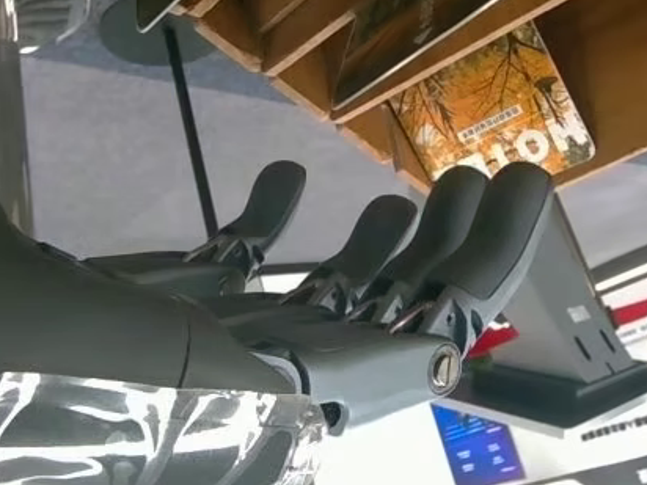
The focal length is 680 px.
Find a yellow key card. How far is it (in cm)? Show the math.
Pixel: (492, 107)
Opposite edges: (421, 162), (565, 87)
Size in the image = sqrt((565 - 421)^2 + (162 - 87)^2) = 162 px
Real size ≈ 5.0 cm
Distance from the camera = focal length * real size / size in the image = 680 * 5.0 / 162 = 21.0 cm
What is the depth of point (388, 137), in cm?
20.5
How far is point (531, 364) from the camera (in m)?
1.231
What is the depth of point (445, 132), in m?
0.205
